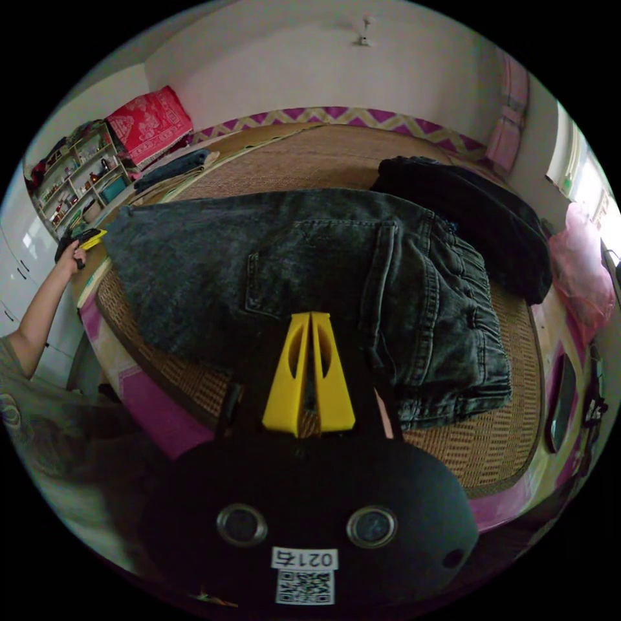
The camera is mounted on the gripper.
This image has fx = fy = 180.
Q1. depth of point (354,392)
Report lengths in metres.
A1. It's about 0.069 m away.

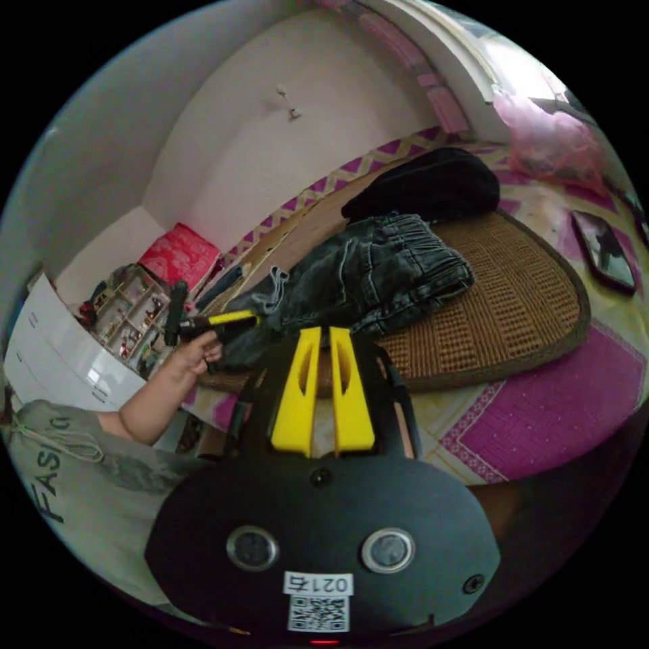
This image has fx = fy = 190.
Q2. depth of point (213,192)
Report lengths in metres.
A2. It's about 1.849 m away.

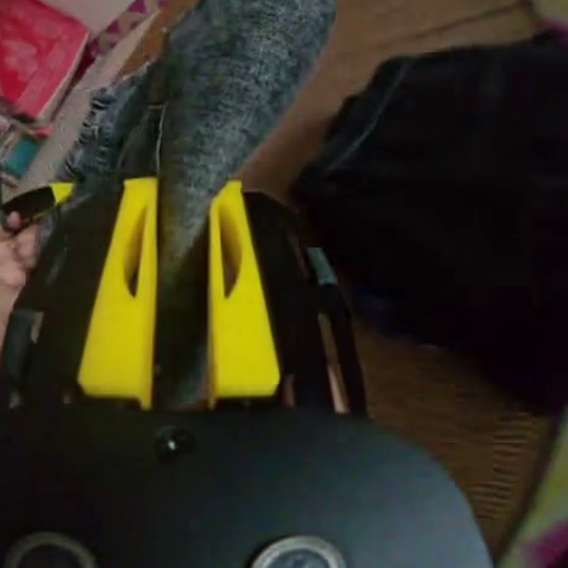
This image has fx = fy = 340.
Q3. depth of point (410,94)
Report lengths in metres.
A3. It's about 0.318 m away.

